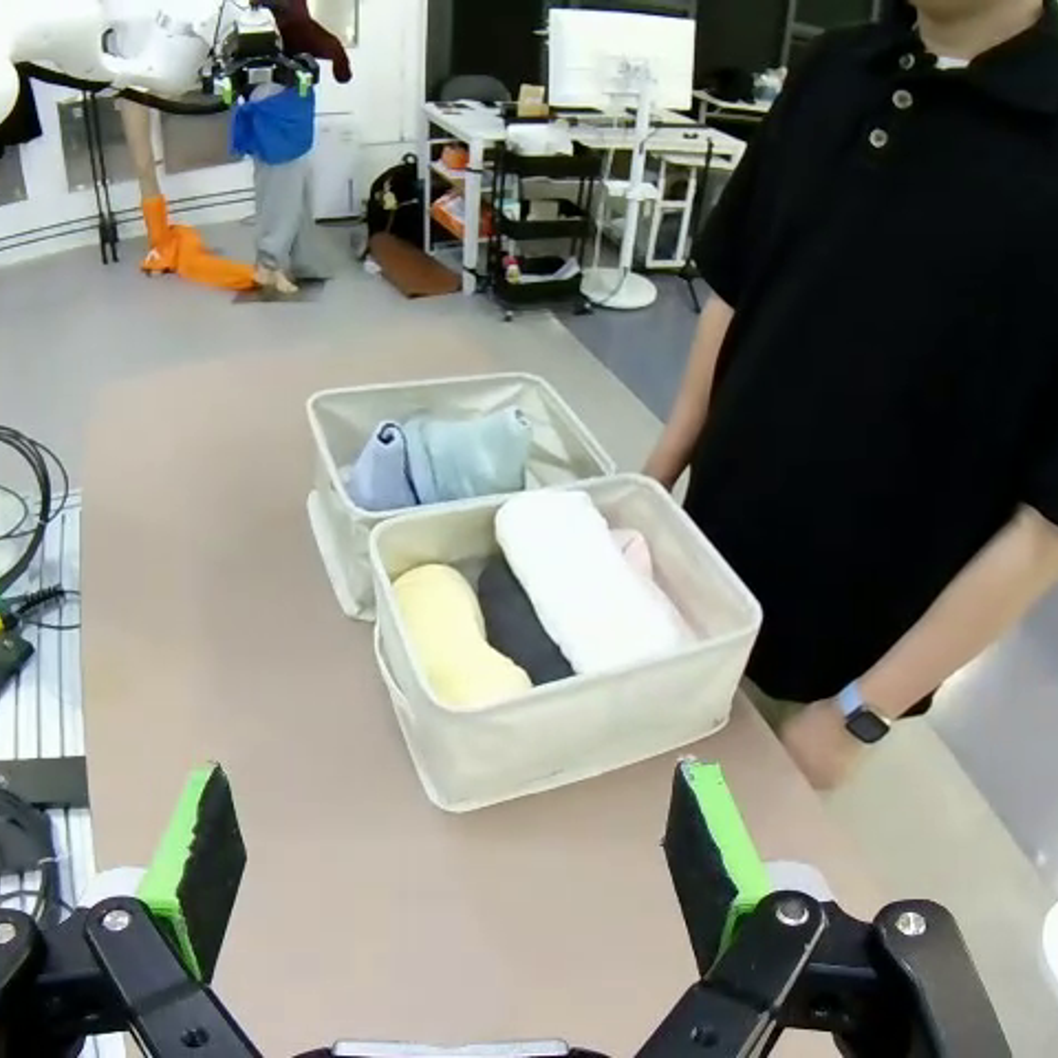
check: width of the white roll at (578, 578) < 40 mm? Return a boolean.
false
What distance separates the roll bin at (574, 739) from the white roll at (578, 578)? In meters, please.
roughly 0.135 m
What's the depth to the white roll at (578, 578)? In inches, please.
roughly 25.9 in
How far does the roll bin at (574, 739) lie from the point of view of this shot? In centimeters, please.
roughly 60.4 cm
